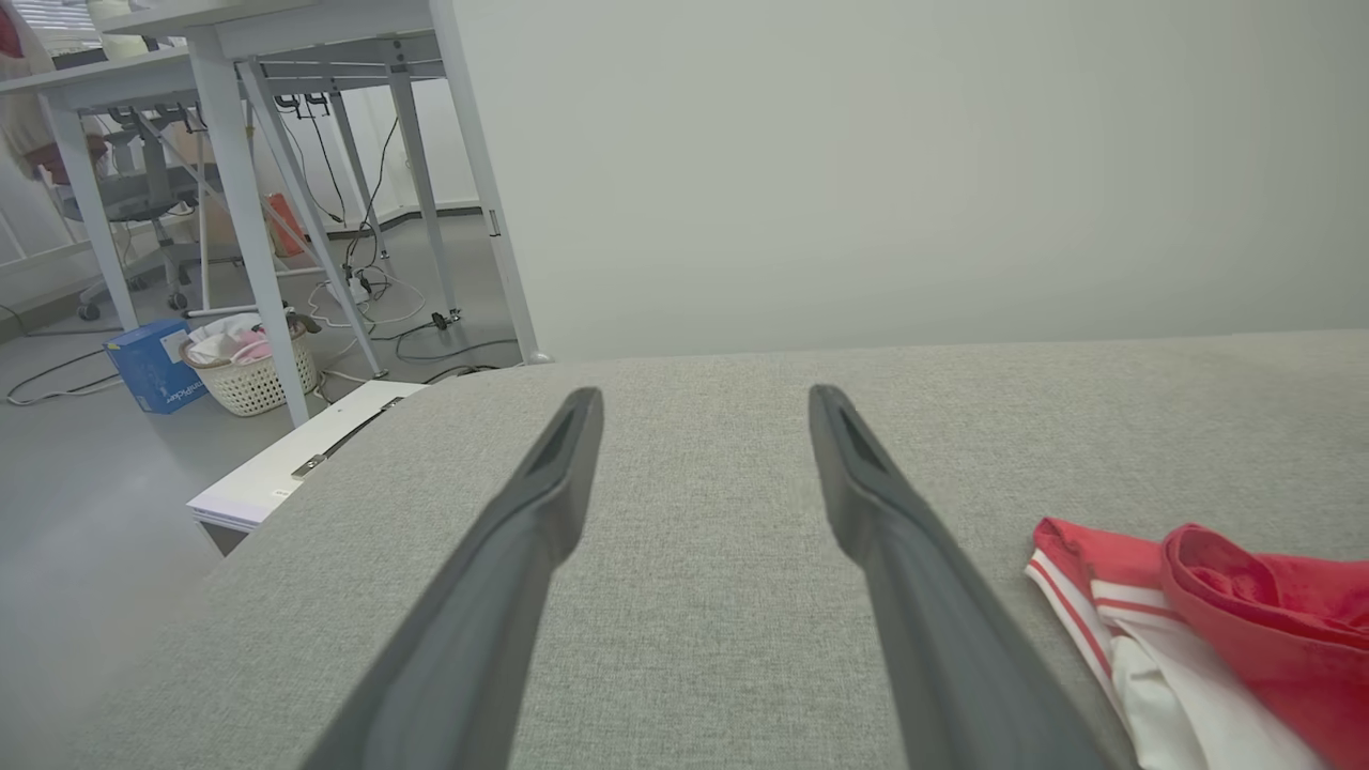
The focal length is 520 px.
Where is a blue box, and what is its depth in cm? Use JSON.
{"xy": [164, 383], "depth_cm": 129.4}
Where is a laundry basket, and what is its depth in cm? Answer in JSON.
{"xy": [244, 388], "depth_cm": 119.7}
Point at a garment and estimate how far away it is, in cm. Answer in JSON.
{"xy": [1200, 723], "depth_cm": 16.2}
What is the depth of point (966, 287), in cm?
63.3
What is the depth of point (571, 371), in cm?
48.2
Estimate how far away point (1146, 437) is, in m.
0.307
